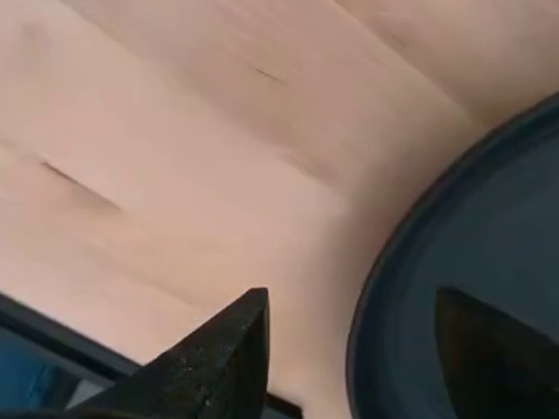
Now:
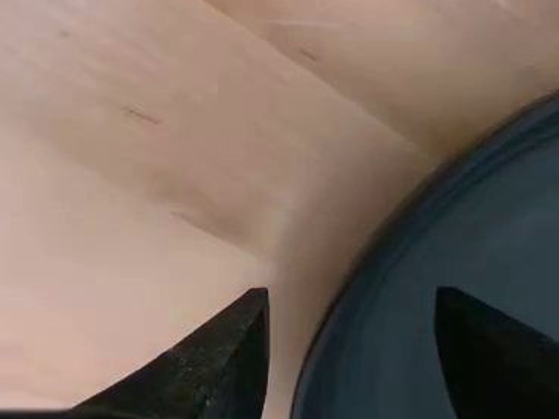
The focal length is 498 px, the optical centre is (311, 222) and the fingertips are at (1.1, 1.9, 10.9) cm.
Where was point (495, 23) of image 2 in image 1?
[548, 26]
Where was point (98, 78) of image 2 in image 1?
[237, 42]
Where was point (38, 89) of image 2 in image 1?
[191, 44]
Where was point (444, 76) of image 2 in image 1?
[502, 65]
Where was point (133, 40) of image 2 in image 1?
[269, 18]
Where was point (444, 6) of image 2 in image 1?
[508, 11]
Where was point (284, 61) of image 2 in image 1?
[380, 46]
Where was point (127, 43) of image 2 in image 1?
[264, 20]
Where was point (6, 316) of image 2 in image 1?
[147, 221]
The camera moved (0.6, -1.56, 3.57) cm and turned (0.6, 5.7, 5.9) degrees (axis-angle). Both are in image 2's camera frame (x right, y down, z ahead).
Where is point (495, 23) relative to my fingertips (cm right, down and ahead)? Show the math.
Match in image 1: (548, 26)
Lens distortion: small
Corrected for the turn = (548, 26) rotated by (-0.6, -5.7, -5.9) degrees = (469, 20)
Shift in x = 469 - 495 = -26 px
Pixels from centre = 469 - 311 = 158 px
Depth = (focal length * move right - pixels from centre * move ahead) / shift = (498 * 0.6 - 158 * 3.57) / (-26) = (298.8 - 564.06) / (-26) = -265.26 / (-26) = 10.2 cm
Right of the camera = (x - centre x) * depth / focal length = (495 - 311) * 10.2 / 498 = 3.8 cm
Down from the camera = (y - centre y) * depth / focal length = (23 - 222) * 10.2 / 498 = -4.1 cm
From the fingertips = (right, down, depth) - fingertips = (3.8, -4.1, 10.2) - (1.1, 1.9, 10.9) = (2.7, -6.0, -0.7) cm
Between the fingers? no
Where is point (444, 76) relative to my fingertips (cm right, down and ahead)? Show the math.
Match in image 1: (502, 65)
Lens distortion: small, but the parallax is too slight for a reliable depth
Depth by eye ~ 11.3 cm
Right of the camera = (x - centre x) * depth / focal length = (444 - 311) * 11.3 / 498 = 3.0 cm
Down from the camera = (y - centre y) * depth / focal length = (76 - 222) * 11.3 / 498 = -3.3 cm
From the fingertips = (right, down, depth) - fingertips = (3.0, -3.3, 11.3) - (1.1, 1.9, 10.9) = (1.9, -5.2, 0.4) cm
Between the fingers? no
